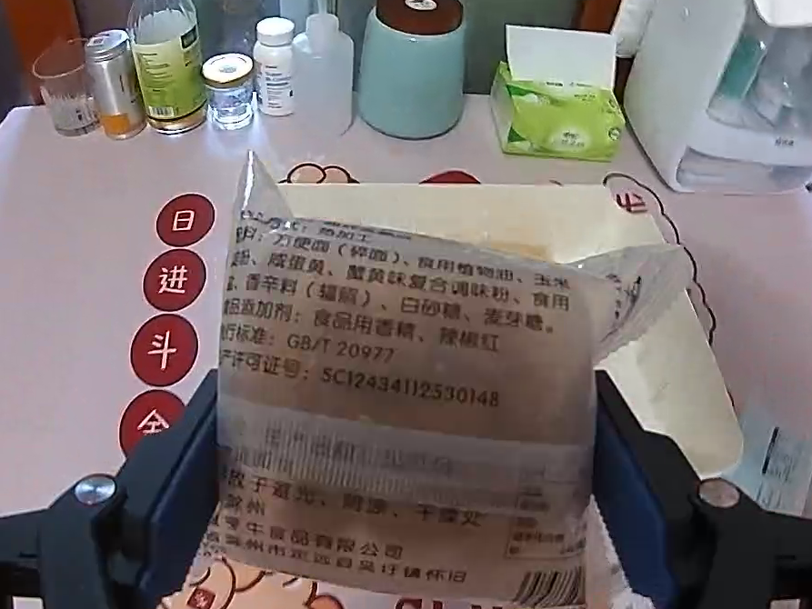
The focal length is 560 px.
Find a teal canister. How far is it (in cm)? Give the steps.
Position in the image: (411, 74)
Edge pixels: (361, 60), (463, 65)
Span in the image = sqrt((463 - 361)**2 + (65 - 60)**2) = 102 px
Physical span ~ 10.2 cm
Distance from the camera = focal length * physical span / span in the image = 560 * 10.2 / 102 = 56.0 cm
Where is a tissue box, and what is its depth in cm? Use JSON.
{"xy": [547, 119], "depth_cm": 54.8}
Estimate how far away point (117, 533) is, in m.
0.07
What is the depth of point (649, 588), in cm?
6.5
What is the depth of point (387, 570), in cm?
8.9
